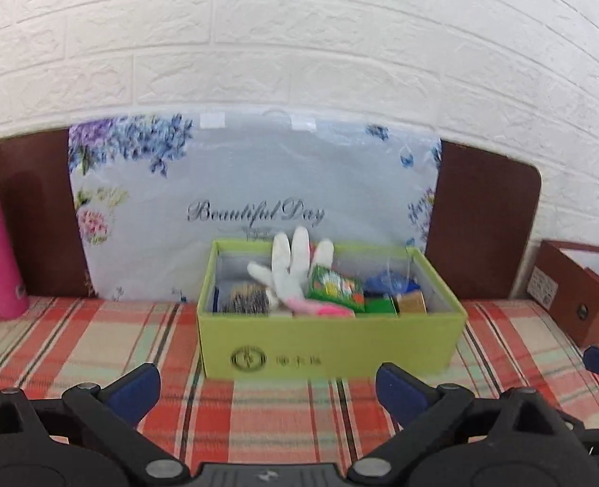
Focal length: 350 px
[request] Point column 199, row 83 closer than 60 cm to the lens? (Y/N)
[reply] Y
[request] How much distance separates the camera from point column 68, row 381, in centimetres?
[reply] 30.4 cm
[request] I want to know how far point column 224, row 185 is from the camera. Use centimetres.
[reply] 42.0 cm
